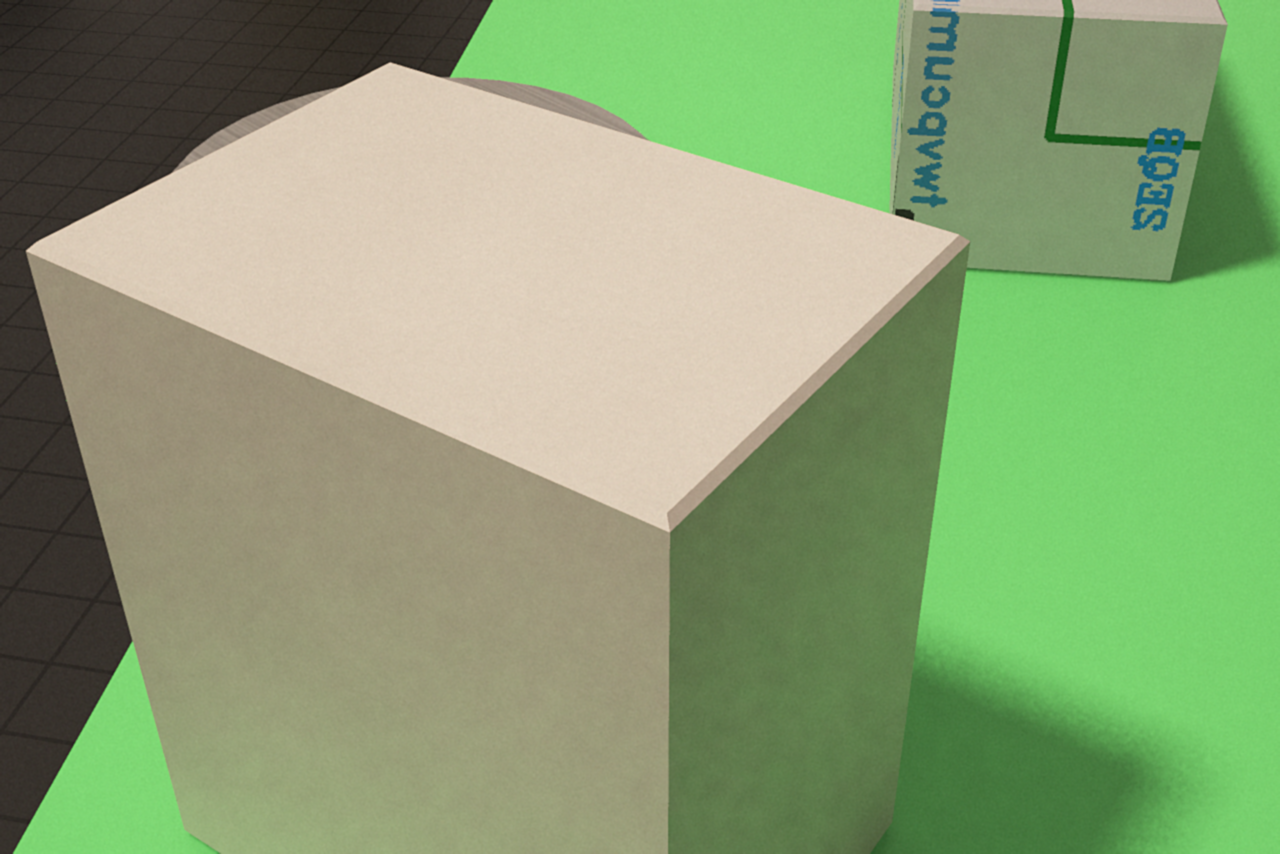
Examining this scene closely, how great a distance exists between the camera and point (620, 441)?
0.379 feet

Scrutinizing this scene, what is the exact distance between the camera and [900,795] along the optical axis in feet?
0.627

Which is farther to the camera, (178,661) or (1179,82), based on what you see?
(1179,82)

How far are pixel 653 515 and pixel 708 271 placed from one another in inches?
1.28

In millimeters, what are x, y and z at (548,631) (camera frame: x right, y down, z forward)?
(-7, 16, 123)

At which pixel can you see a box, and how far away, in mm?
(1053, 128), 271 mm

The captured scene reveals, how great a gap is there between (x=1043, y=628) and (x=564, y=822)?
10.0cm

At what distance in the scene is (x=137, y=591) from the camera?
0.161 metres

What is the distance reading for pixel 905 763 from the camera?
19.5 cm

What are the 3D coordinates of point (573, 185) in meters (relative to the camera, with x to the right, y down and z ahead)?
(-0.006, -0.023, 0.147)

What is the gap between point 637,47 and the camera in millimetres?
373

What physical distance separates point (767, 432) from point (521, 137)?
0.052 meters

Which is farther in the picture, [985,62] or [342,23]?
[342,23]

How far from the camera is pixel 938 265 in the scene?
13.6 centimetres

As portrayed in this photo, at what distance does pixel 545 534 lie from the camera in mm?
117

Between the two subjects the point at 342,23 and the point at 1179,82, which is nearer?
the point at 1179,82

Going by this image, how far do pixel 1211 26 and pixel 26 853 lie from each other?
21.3cm

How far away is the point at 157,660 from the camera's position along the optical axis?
16.7cm
